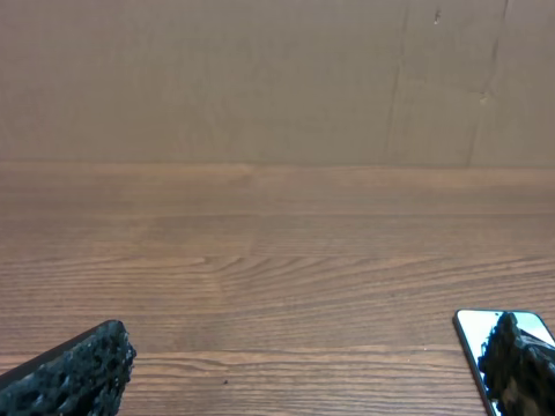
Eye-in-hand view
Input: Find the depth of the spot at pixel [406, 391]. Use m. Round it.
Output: 0.26
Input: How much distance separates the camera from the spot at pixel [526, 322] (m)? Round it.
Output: 0.30
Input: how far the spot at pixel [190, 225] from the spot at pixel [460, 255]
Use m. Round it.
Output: 0.32
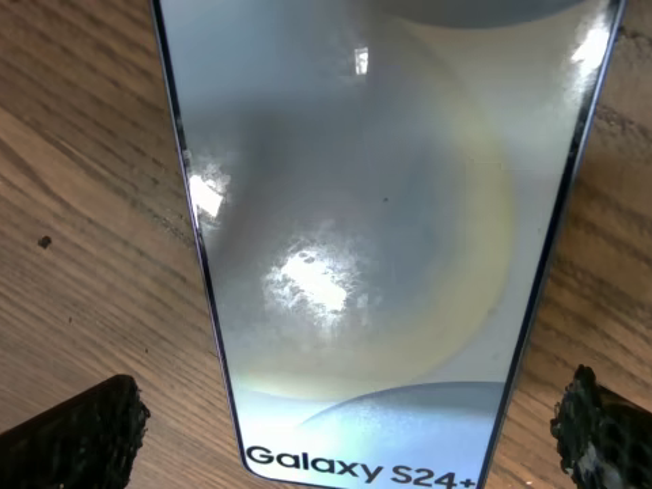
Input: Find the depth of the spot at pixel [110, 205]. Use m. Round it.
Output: 0.11
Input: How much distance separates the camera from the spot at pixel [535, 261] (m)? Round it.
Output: 0.09
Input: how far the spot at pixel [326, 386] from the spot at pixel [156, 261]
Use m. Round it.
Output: 0.05
